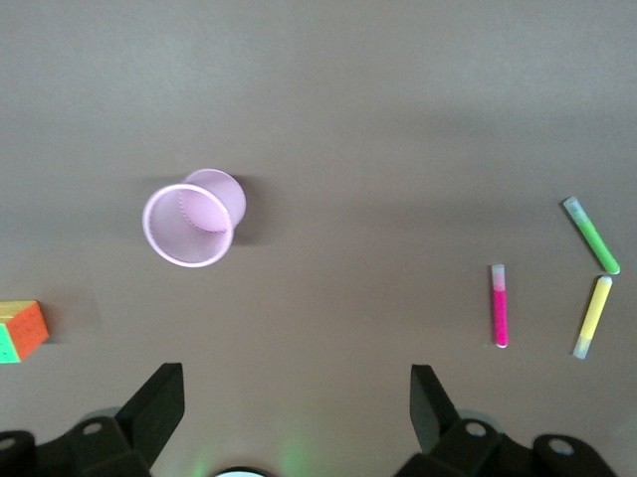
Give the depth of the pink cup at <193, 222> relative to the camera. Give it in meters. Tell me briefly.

Roughly 0.482m.

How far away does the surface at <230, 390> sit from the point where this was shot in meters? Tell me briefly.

The camera is 0.590m from the surface at <230, 390>.

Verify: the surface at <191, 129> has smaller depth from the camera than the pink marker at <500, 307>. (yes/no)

Yes.

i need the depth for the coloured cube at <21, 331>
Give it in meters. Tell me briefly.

Its depth is about 0.503m.

